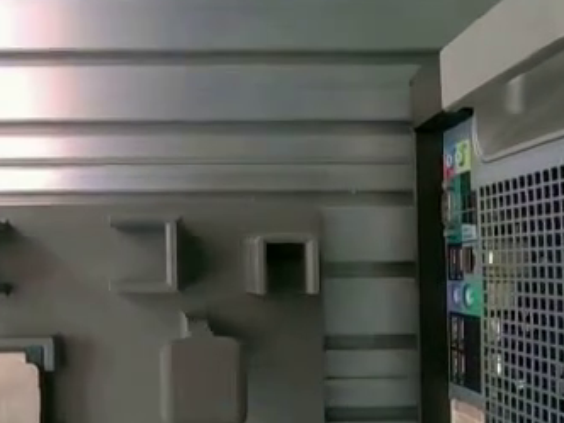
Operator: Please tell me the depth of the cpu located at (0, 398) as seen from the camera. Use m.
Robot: Maybe 0.328 m.
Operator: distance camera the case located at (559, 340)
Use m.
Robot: The depth is 0.266 m.
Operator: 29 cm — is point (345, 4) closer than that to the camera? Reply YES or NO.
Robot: NO.
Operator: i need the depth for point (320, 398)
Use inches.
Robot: It's 14.5 in away.
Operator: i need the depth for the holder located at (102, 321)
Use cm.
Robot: 35.3 cm, roughly.
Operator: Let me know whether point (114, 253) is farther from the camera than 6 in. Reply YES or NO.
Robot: YES.
